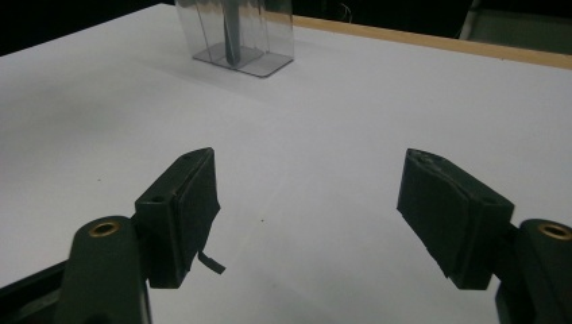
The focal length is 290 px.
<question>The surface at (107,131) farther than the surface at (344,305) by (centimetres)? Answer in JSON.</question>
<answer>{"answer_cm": 12}</answer>
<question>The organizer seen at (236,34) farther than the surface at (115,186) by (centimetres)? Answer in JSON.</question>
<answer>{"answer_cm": 9}</answer>
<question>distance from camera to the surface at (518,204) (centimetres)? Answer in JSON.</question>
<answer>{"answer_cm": 17}</answer>
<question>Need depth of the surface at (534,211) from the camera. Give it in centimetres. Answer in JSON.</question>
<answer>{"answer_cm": 17}</answer>
